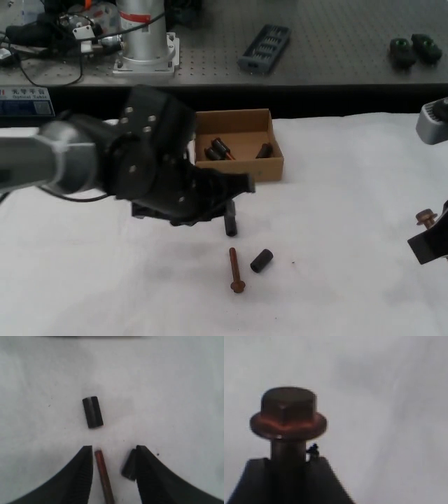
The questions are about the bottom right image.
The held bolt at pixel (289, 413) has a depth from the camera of 3.8 inches.
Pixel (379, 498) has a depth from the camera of 13.2 inches.
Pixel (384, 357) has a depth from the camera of 13.0 inches.
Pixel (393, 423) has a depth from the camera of 13.1 inches.
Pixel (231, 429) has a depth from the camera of 12.5 inches.
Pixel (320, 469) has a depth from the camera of 4.4 inches.
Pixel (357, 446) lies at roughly 13.0 inches from the camera.
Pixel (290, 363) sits 12.6 inches from the camera.
